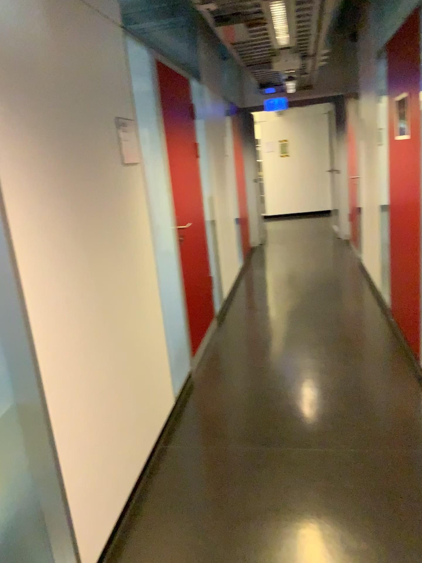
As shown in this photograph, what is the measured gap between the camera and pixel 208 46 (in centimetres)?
454

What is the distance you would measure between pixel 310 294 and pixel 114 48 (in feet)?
10.5

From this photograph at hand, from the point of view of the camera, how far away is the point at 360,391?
285cm

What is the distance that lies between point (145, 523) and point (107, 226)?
4.22 feet

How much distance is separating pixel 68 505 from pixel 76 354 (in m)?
0.51

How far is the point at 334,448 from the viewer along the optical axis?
235cm

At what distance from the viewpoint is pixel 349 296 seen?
182 inches

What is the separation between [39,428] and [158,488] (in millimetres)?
898

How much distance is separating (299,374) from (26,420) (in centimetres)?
203

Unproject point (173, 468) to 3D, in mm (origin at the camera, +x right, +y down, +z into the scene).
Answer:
(-180, 953, 2318)

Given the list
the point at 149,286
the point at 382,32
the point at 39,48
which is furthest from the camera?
the point at 382,32

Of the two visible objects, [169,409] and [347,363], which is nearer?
[169,409]

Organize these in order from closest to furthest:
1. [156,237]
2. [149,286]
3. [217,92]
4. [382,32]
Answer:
[149,286] → [156,237] → [382,32] → [217,92]

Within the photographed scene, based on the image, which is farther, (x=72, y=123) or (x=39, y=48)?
(x=72, y=123)

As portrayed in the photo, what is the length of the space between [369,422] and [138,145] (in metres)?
1.95

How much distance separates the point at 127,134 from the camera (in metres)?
2.39

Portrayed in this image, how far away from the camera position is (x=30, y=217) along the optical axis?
1479mm

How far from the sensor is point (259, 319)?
429cm

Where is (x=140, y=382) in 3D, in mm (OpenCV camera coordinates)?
(-351, 543, 2375)

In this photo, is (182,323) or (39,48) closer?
(39,48)

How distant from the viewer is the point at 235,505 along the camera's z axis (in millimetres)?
2033

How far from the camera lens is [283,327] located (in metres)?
4.01

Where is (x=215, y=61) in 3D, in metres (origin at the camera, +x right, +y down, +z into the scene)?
(0.05, -2.17, 4.77)
